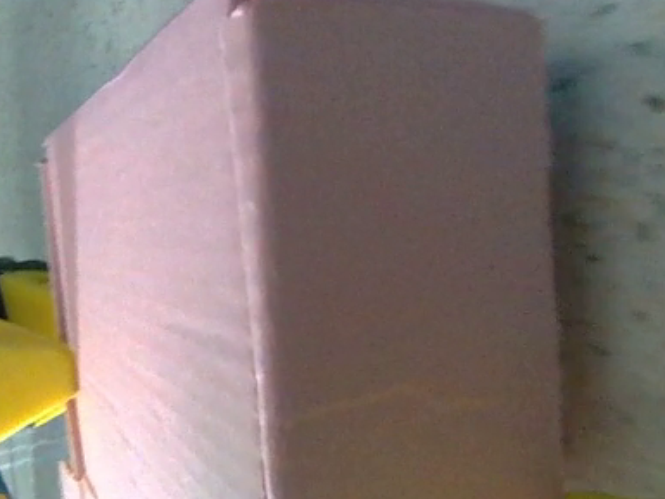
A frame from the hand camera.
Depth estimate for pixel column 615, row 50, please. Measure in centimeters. 9.5
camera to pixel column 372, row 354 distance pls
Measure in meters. 0.074
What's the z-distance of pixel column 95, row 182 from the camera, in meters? 0.138
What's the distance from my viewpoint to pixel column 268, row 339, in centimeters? 6.9
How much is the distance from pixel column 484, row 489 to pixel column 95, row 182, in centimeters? 9.7
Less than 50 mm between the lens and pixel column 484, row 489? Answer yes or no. no
